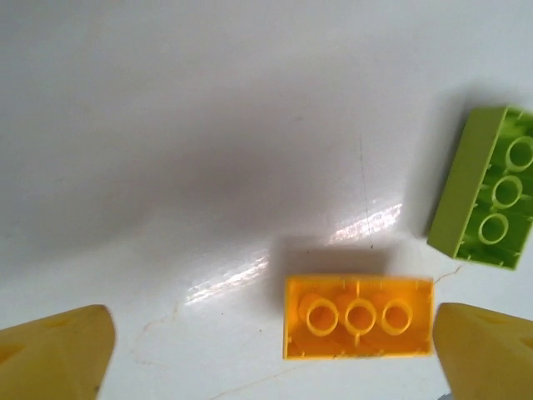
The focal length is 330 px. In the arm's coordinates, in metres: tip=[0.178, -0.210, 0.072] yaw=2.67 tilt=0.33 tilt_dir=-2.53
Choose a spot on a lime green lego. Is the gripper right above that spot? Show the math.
Lime green lego: at (481, 222)
Going straight down, the gripper lands at: (253, 259)
Offset right in the picture: about 0.092 m
Offset up in the picture: about 0.017 m
Picture right, in the arm's axes = (cos(yaw), sin(yaw)) = (cos(2.67), sin(2.67)) = (-0.891, 0.454)
Picture up, in the arm's axes = (-sin(yaw), cos(yaw)) = (-0.454, -0.891)
Move = offset right * picture right + offset up * picture up = 0.092 * (-0.891, 0.454) + 0.017 * (-0.454, -0.891) = (-0.090, 0.027) m
New position = tip + move = (0.178, -0.210) + (-0.090, 0.027) = (0.088, -0.183) m
Distance to move = sqrt((-0.090)^2 + 0.027^2) = 0.094 m
Lined up (within 0.02 m)? 0.094 >= 0.02, so no
